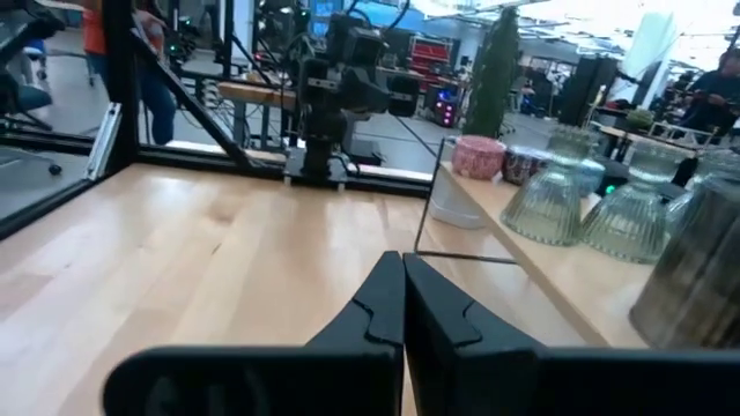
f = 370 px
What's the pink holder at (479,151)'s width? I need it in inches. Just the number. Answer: 2.4
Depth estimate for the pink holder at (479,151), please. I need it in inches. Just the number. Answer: 17.3
